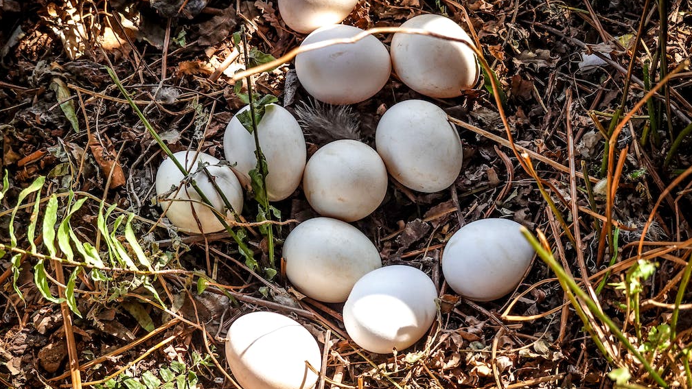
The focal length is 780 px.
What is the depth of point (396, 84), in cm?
53.6
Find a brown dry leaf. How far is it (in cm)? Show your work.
Pixel: (107, 160)
Endpoints: (90, 133), (121, 184)
Apparent size = √((121 − 90)² + (184 − 133)²) = 60 px
True size ≈ 4.0 cm
Depth = focal length × true size ÷ apparent size = 780 × 4.0 ÷ 60 = 52.0 cm
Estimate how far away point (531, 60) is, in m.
0.521
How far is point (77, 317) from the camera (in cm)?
48.7
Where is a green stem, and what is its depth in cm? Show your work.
Pixel: (259, 154)
Endpoints: (243, 25), (273, 265)
Apparent size = √((273 − 243)² + (265 − 25)²) = 242 px
True size ≈ 14.5 cm
Depth = focal length × true size ÷ apparent size = 780 × 14.5 ÷ 242 = 46.7 cm
